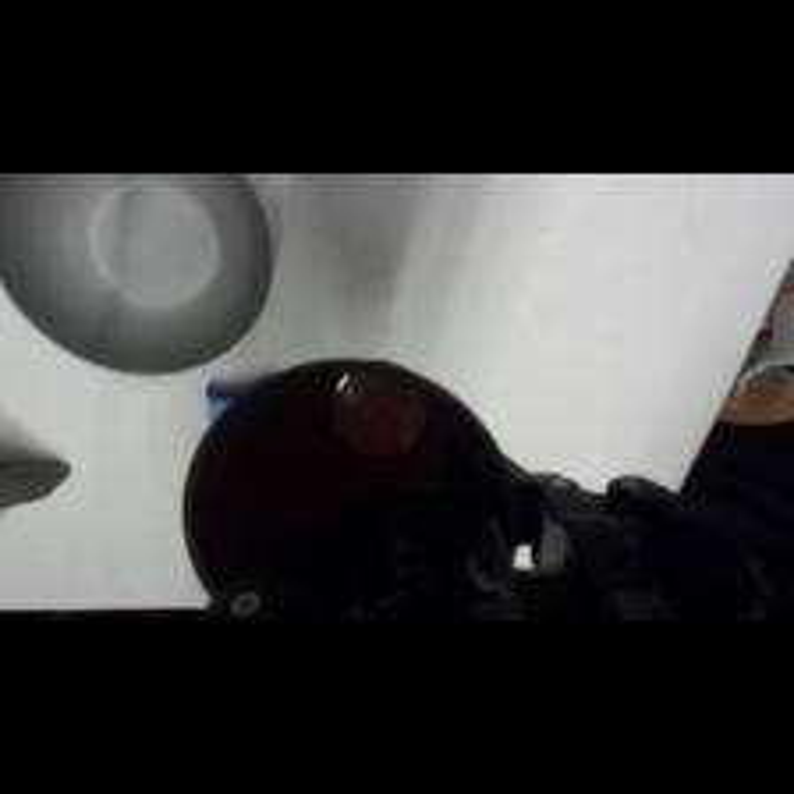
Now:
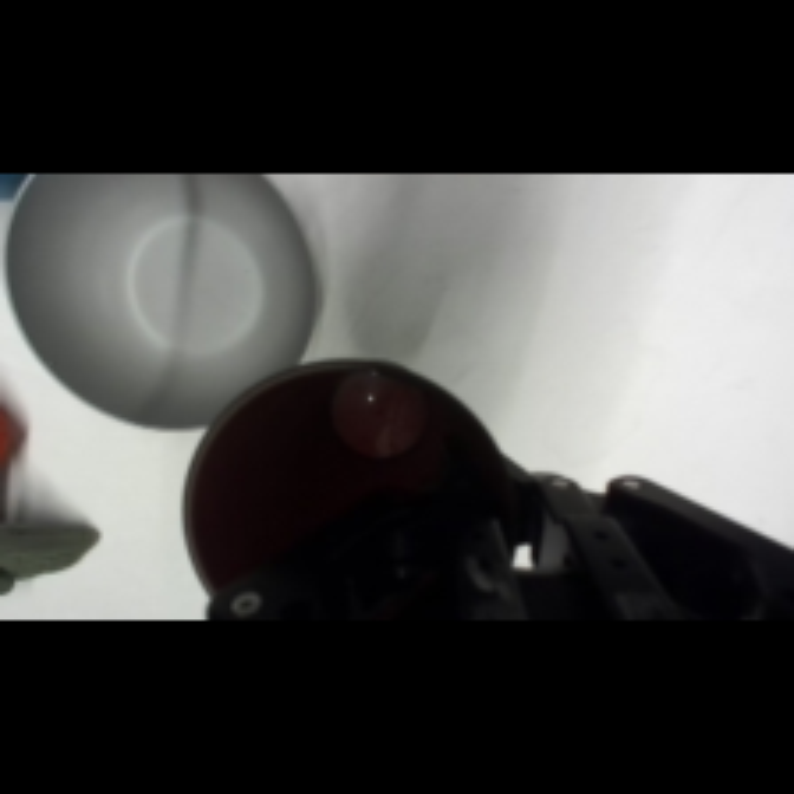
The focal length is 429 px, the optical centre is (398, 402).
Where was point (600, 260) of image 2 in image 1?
[505, 239]
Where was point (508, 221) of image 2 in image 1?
[433, 201]
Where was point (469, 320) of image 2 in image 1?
[399, 284]
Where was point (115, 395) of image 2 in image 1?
[89, 341]
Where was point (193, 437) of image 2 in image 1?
[156, 380]
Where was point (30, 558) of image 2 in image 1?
[9, 486]
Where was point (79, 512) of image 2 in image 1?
[49, 447]
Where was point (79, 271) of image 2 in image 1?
[46, 226]
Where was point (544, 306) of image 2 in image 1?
[459, 275]
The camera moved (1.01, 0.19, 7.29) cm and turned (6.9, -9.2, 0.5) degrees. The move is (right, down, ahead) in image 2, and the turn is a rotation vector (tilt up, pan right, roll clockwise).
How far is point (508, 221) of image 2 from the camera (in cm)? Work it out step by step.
Match in image 1: (433, 201)
Lens distortion: small
Corrected for the turn = (433, 201) rotated by (-6.9, 9.2, -0.5) degrees = (499, 256)
Disparity in y = 256 - 221 = 35 px
Pixels from centre = 256 - 402 = -146 px
Depth = (focal length * move down - pixels from centre * move ahead) / disparity = (429 * 0.19 - (-146) * 7.29) / 35 = (81.51 - (-1064.34)) / 35 = 1145.85 / 35 = 32.7 cm
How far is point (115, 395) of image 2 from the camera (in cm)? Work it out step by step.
Match in image 1: (89, 341)
Lens distortion: small
Corrected for the turn = (89, 341) rotated by (-6.9, 9.2, -0.5) degrees = (185, 399)
Disparity in x = 185 - 115 = 70 px
Pixels from centre = 185 - 398 = -213 px
Depth = (focal length * move right - pixels from centre * move ahead) / disparity = (429 * 1.01 - (-213) * 7.29) / 70 = (433.29 - (-1552.77)) / 70 = 1986.06 / 70 = 28.4 cm
